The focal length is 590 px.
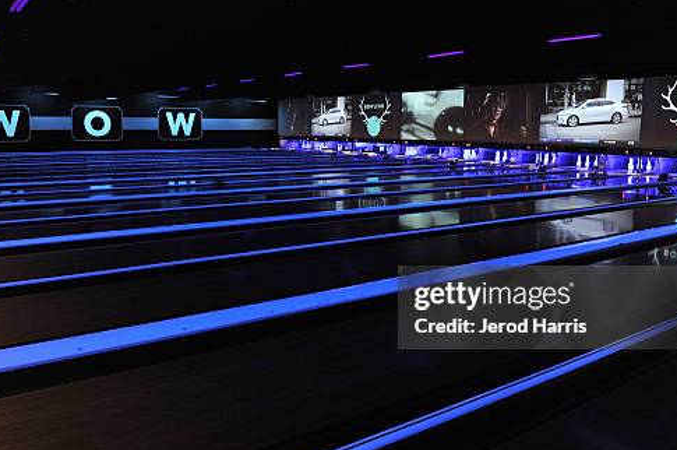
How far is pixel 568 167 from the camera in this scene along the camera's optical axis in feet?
34.0

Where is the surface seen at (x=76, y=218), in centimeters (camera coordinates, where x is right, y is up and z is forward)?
(-239, 6, 535)

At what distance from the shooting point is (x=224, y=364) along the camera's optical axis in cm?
242

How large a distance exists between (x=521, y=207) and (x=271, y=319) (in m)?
4.14

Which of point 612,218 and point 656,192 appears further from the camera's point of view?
point 656,192

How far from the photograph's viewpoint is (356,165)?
1082cm

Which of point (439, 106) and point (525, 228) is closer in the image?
point (525, 228)

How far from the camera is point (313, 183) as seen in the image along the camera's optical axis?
826 centimetres

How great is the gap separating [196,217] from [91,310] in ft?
8.54

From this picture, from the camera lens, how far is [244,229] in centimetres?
507

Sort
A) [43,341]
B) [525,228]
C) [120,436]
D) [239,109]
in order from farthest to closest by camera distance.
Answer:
[239,109] > [525,228] > [43,341] > [120,436]

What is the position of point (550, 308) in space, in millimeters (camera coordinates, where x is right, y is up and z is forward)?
(1028, -402, 2923)

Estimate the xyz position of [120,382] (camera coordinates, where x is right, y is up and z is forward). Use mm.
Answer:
(-826, -595, 2241)

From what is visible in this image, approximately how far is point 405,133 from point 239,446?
39.4 ft

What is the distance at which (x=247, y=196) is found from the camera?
701 centimetres

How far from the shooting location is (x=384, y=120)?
1392cm

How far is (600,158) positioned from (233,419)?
9.39 metres

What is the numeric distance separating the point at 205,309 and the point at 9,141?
47.5ft

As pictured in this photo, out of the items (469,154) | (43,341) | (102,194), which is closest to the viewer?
(43,341)

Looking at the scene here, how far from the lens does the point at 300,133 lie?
17.0 meters

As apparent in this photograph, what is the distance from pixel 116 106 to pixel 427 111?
29.2ft

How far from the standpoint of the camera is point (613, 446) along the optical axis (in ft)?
6.08
